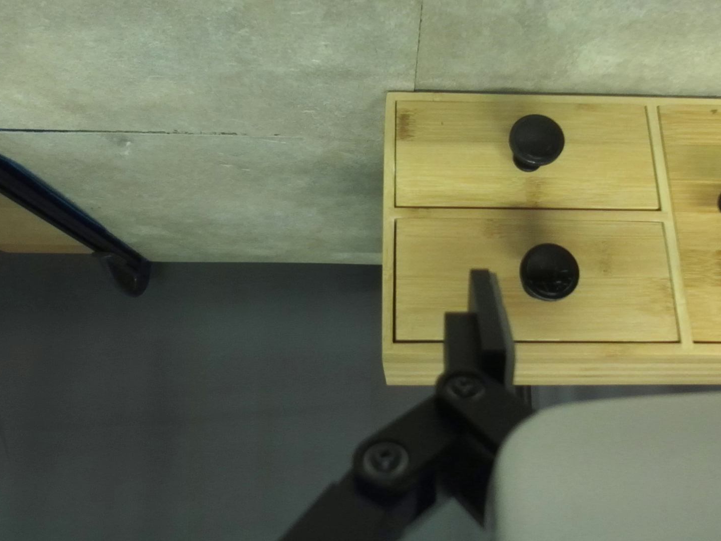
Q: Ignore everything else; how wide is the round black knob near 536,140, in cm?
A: 3.0 cm
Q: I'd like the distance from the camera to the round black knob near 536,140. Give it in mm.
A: 294 mm
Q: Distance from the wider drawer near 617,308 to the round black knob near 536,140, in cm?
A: 10.2 cm
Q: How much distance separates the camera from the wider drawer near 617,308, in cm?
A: 29.0 cm
